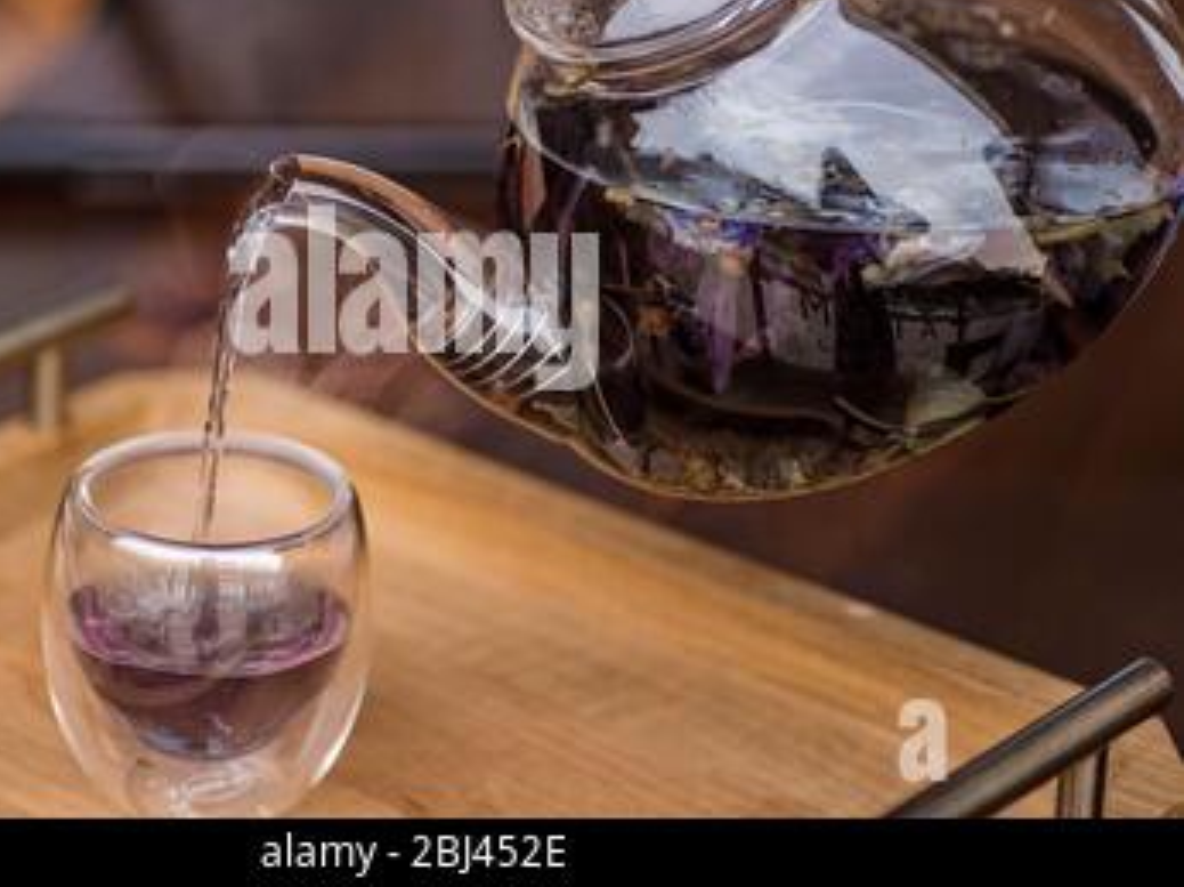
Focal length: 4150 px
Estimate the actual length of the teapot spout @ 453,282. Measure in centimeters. 7.2 cm
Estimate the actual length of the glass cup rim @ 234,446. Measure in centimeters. 5.6 cm
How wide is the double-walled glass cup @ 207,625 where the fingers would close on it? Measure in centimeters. 6.2 cm
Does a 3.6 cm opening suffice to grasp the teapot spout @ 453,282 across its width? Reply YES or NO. YES
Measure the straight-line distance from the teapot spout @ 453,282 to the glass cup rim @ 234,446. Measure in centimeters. 7.5 cm
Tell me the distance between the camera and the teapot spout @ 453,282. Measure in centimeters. 78.7 cm
